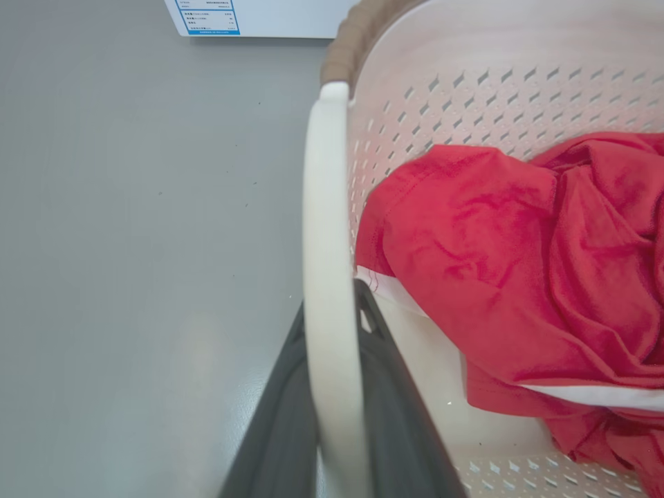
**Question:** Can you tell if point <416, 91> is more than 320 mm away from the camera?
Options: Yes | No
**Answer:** No

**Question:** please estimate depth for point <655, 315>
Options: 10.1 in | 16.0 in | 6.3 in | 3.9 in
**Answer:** 6.3 in

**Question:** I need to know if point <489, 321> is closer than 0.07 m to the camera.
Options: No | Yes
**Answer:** No

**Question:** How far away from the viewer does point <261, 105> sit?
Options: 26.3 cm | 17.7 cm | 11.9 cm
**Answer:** 26.3 cm

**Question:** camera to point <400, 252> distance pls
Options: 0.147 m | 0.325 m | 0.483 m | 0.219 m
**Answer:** 0.219 m

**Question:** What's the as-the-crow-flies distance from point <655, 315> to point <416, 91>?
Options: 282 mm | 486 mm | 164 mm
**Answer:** 164 mm

